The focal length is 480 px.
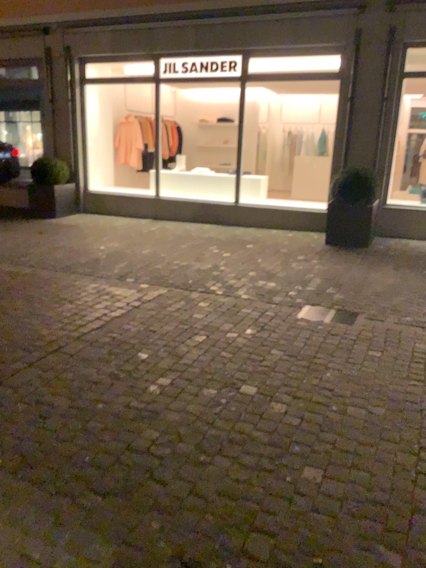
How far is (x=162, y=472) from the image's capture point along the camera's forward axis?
6.85 ft

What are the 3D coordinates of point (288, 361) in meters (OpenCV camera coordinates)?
(0.51, 0.56, 3.17)

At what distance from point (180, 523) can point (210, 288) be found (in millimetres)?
3067

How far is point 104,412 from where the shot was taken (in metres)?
2.53

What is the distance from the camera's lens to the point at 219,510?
1894mm

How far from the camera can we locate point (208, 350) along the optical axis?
3324 millimetres

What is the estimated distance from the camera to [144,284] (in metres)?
4.85

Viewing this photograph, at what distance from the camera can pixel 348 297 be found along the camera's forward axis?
15.0 ft

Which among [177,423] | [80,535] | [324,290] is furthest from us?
[324,290]

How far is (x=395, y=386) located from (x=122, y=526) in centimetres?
180

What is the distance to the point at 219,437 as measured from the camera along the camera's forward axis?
234cm

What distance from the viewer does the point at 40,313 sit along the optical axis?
3.96m

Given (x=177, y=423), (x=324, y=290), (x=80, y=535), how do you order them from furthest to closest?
(x=324, y=290), (x=177, y=423), (x=80, y=535)

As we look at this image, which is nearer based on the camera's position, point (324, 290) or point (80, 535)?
point (80, 535)

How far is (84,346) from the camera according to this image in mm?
3344

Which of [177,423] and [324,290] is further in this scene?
[324,290]

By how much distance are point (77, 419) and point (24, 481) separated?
47 cm

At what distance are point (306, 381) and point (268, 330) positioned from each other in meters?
0.86

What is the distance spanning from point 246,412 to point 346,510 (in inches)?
30.1

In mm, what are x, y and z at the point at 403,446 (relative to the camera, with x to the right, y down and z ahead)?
(920, 808, 2281)

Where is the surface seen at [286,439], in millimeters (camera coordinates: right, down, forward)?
(363, 792, 2328)

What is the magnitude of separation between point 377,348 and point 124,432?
1.96 metres

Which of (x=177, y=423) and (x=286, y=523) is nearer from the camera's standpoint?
(x=286, y=523)
